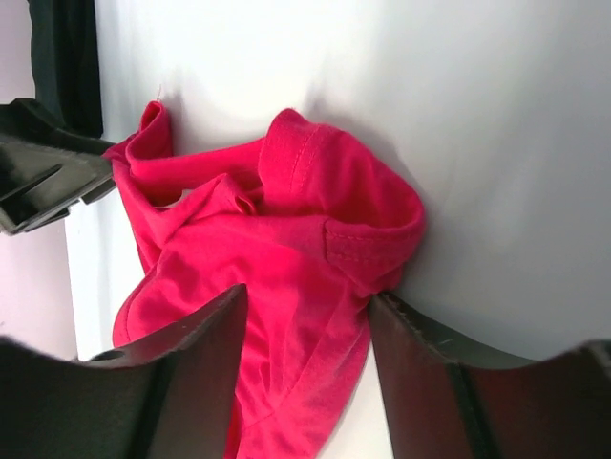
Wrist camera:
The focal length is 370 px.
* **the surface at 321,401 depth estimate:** 190 mm
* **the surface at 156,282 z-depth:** 245 mm
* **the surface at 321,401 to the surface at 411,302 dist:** 78 mm
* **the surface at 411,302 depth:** 153 mm
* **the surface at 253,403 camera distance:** 209 mm
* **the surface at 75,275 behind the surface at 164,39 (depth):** 356 mm
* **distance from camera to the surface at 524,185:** 116 mm
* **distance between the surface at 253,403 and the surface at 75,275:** 574 mm
